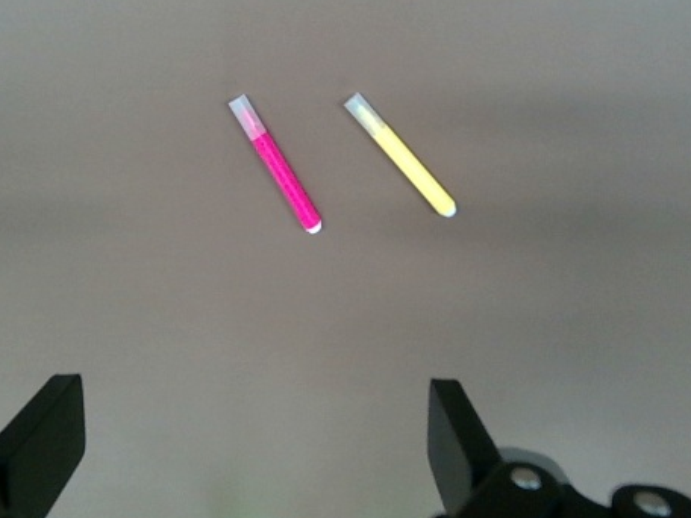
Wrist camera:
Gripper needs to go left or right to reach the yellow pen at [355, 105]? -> The yellow pen at [355, 105]? right.
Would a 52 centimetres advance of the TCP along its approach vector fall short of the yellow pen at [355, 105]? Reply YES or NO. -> NO
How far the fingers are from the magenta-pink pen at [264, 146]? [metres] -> About 0.329 metres straight-line.
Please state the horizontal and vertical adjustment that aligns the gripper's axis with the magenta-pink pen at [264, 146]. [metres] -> You'd move 0.016 metres to the left and 0.050 metres up.
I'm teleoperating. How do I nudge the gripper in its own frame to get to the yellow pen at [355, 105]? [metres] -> In the end effector's own frame, reaching the yellow pen at [355, 105] takes a move of 0.058 metres to the right, 0.083 metres up and 0.318 metres forward.
